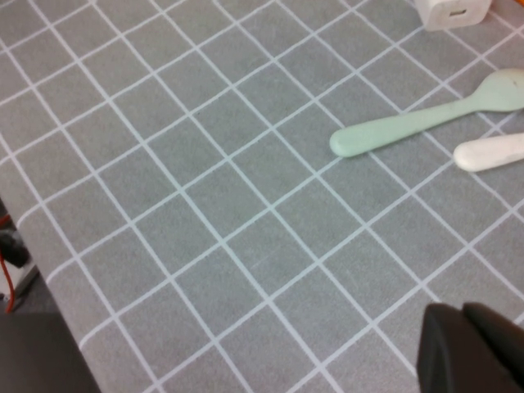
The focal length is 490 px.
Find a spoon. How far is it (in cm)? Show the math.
Position in the image: (481, 155)
Endpoints: (487, 137), (492, 167)
Apparent size = sqrt((492 - 487)^2 + (167 - 137)^2) = 30 px
True size ≈ 2.1 cm
Depth = focal length * true size / apparent size = 490 * 2.1 / 30 = 34.3 cm
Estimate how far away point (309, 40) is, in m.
0.387
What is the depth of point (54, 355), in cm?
74.6
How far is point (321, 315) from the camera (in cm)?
29.5
